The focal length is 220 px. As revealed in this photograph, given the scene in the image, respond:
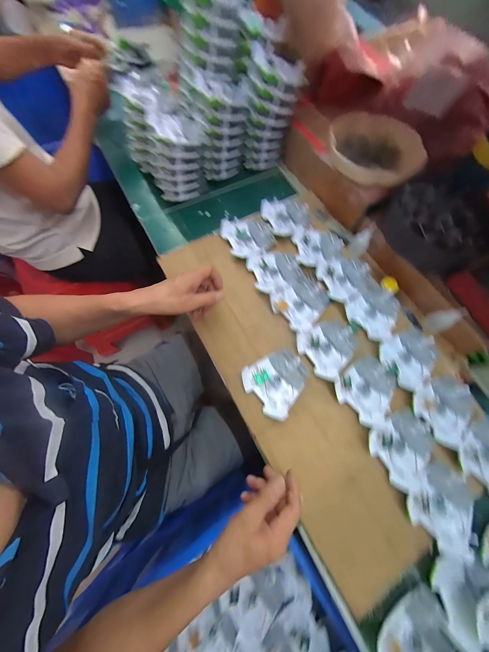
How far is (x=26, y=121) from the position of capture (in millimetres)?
605

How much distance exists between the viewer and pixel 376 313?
17.74 inches

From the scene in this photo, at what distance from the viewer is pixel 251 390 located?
15.29 inches

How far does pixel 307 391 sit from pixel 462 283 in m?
0.355

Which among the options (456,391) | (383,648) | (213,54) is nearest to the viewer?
(383,648)

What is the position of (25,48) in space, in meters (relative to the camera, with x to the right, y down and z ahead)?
(-0.527, -0.667, 0.529)

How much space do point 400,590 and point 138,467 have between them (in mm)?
441

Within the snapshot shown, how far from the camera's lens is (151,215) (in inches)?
21.32

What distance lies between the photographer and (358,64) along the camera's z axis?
20.39 inches

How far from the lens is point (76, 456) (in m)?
0.254

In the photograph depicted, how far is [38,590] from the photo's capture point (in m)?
0.191

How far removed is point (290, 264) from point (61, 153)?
51.7cm

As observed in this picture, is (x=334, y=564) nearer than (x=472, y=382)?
Yes

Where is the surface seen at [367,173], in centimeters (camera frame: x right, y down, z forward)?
(25.6, -31.6, 45.7)

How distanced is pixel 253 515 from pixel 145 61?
4.054ft

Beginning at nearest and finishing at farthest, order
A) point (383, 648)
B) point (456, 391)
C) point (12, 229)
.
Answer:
point (383, 648) < point (456, 391) < point (12, 229)

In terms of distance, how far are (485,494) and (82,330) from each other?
0.721m

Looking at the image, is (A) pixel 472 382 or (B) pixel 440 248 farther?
(B) pixel 440 248

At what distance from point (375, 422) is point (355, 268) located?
0.310 metres

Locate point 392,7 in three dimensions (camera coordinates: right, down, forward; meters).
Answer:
(0.662, -1.421, 0.982)

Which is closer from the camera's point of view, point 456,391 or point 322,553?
point 322,553

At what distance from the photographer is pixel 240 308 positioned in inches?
17.71

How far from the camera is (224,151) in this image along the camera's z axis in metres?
0.512
